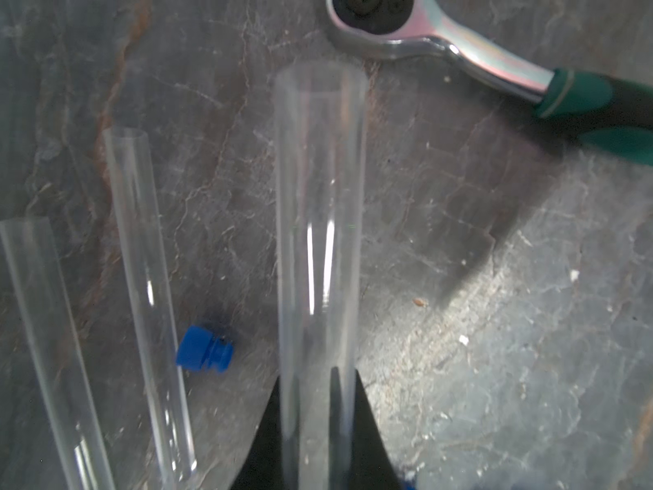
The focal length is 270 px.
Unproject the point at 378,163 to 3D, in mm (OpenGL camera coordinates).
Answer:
(22, 32, -116)

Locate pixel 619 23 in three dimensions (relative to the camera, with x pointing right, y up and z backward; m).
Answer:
(0.117, 0.083, -0.113)

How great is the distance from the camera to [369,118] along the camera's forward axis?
11.4cm

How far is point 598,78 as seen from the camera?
101 millimetres

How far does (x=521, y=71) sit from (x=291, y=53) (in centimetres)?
9.0

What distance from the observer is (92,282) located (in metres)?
0.118

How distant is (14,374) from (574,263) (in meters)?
0.256

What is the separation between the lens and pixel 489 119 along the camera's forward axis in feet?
0.378

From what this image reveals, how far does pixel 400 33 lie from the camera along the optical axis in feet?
0.319

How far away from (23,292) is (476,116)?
0.693 ft

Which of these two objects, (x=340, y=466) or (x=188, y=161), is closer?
(x=340, y=466)

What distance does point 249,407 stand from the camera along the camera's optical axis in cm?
12.5

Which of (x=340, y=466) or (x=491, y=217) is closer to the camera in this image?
(x=340, y=466)

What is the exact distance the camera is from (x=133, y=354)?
12.2 cm

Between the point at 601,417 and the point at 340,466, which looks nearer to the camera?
the point at 340,466

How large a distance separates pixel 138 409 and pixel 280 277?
0.293 ft

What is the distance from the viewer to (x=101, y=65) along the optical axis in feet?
0.358

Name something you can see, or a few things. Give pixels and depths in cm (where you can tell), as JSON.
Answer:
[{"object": "ratchet wrench", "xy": [510, 76], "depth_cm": 10.7}, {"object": "loose stopper", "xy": [205, 348], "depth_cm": 11.0}, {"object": "clear test tube", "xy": [318, 238]}]
